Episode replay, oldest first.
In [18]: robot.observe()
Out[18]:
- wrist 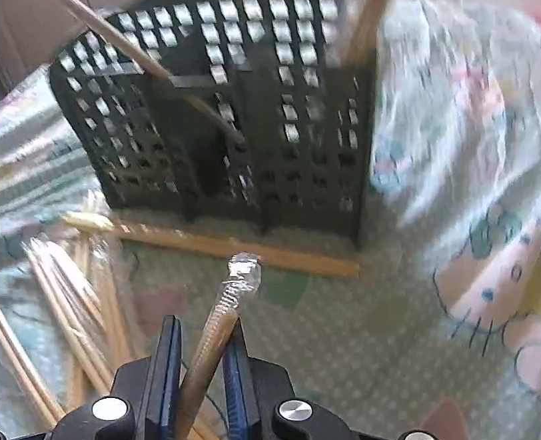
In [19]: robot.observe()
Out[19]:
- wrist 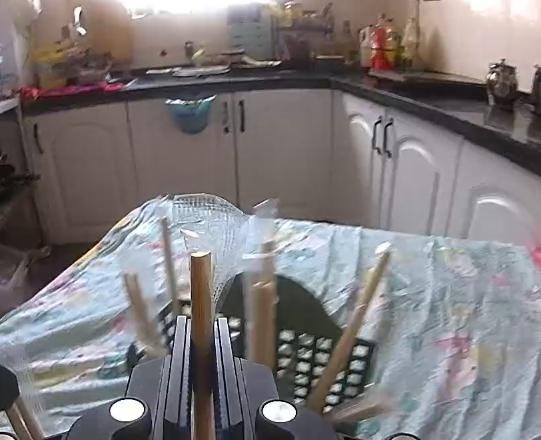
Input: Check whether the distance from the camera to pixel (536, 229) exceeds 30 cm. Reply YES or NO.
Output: YES
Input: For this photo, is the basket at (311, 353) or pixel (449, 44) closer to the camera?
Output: the basket at (311, 353)
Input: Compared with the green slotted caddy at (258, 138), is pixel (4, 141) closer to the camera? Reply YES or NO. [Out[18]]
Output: NO
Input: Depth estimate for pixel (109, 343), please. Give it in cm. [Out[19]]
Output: 44.2 cm
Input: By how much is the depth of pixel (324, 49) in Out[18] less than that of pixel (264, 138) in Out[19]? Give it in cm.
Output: 139.4 cm
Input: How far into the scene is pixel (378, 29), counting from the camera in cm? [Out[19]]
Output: 172.5 cm
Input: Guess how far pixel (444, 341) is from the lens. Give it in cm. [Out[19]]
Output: 44.4 cm
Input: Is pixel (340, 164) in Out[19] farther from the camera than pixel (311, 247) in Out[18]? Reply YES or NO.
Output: YES
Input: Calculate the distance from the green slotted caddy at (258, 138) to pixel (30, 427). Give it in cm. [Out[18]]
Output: 18.8 cm
